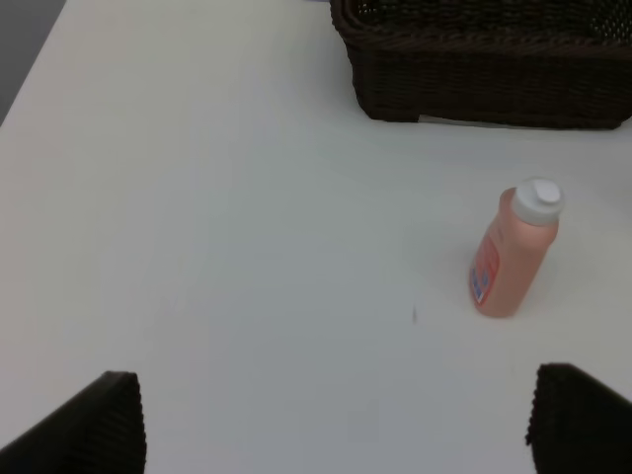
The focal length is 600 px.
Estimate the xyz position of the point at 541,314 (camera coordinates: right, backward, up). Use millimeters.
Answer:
(151, -414, -51)

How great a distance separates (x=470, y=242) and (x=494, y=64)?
137 millimetres

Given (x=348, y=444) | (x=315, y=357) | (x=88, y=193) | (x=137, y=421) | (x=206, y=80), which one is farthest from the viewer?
(x=206, y=80)

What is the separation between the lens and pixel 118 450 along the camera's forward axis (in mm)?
106

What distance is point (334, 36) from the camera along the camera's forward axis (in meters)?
0.611

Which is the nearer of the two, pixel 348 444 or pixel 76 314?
pixel 348 444

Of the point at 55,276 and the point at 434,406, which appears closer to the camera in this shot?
the point at 434,406

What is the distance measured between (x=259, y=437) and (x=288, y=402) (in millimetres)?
28

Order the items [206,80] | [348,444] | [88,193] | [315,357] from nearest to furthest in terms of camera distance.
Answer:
[348,444] → [315,357] → [88,193] → [206,80]

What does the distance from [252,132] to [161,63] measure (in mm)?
130

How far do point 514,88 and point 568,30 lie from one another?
17.1 cm

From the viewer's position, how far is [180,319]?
0.407m

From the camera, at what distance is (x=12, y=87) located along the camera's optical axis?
27.24 inches

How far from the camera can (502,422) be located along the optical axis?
1.205 ft

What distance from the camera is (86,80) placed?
556 millimetres

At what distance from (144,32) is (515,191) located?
42.8cm

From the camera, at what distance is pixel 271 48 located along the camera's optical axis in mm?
596

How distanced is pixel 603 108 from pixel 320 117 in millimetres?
237

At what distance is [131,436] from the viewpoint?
110 millimetres

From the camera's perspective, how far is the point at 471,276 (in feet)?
1.361

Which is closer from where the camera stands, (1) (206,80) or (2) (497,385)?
(2) (497,385)

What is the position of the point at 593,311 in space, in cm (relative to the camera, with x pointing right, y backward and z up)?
(18.8, -41.6, -4.9)

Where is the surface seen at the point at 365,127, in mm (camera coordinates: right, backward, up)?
(40, -529, 99)
